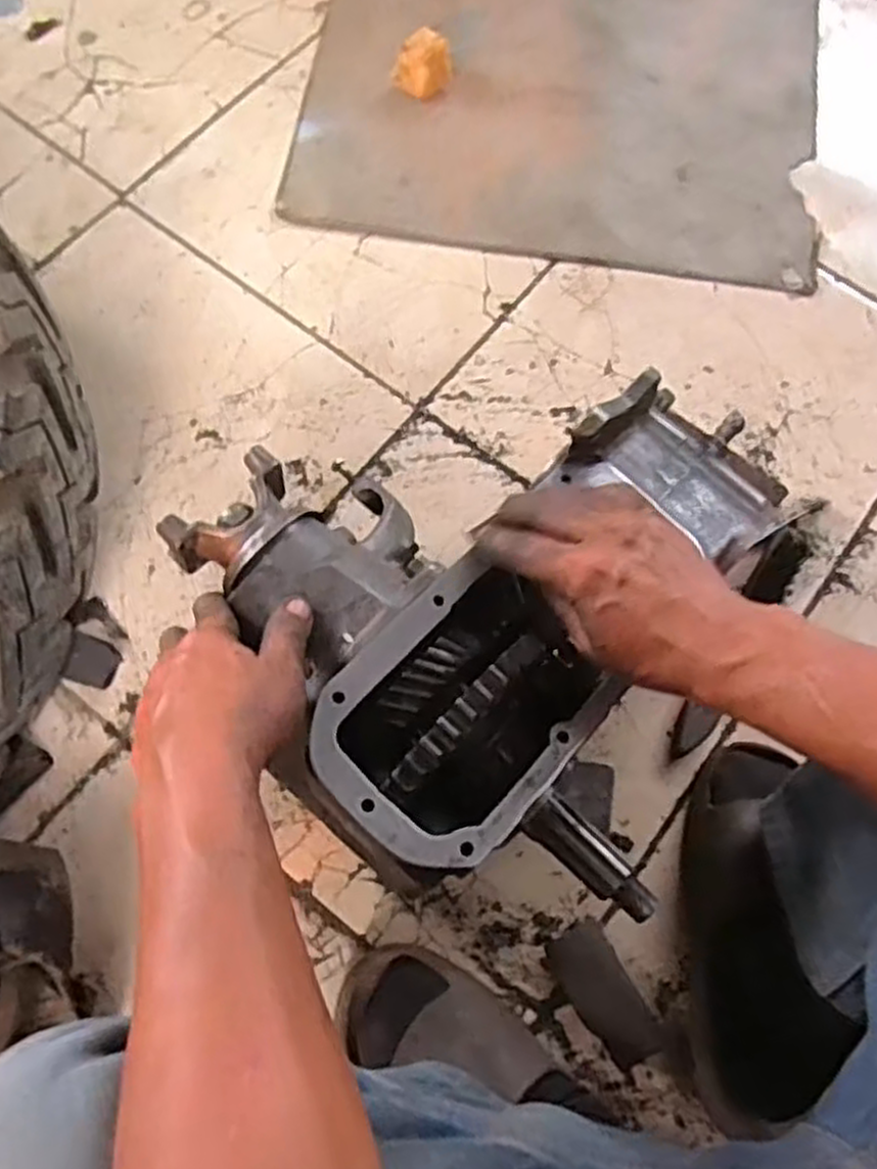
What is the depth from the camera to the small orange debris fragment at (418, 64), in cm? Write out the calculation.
Edges: (422, 27), (422, 101)
Actual size across the view ≈ 8.2 cm
Apparent size = 101 - 27 = 74 px
Focal length ≈ 820 px
Distance from the camera = focal length * actual size / apparent size = 820 * 8.2 / 74 = 90.9 cm
